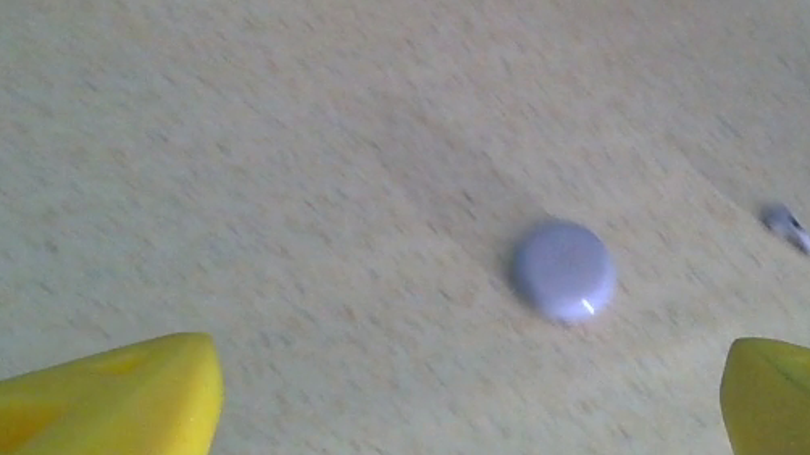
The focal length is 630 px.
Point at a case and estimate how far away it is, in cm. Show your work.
Position in the image: (563, 268)
Edges: (510, 271), (615, 271)
Apparent size = 615 - 510 = 105 px
Real size ≈ 5.1 cm
Depth = focal length · real size / apparent size = 630 · 5.1 / 105 = 30.6 cm
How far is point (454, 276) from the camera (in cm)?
31.6
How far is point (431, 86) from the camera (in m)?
0.389
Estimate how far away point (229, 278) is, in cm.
30.7
